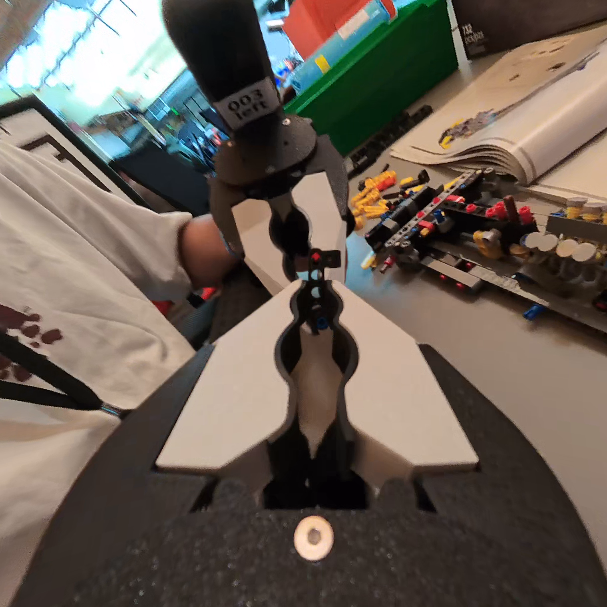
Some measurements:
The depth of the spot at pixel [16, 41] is 4.013m.
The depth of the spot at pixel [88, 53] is 5.032m.
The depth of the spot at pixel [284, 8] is 5.057m.
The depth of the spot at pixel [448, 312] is 0.202m.
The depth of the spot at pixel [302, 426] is 0.216m.
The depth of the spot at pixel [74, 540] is 0.054m.
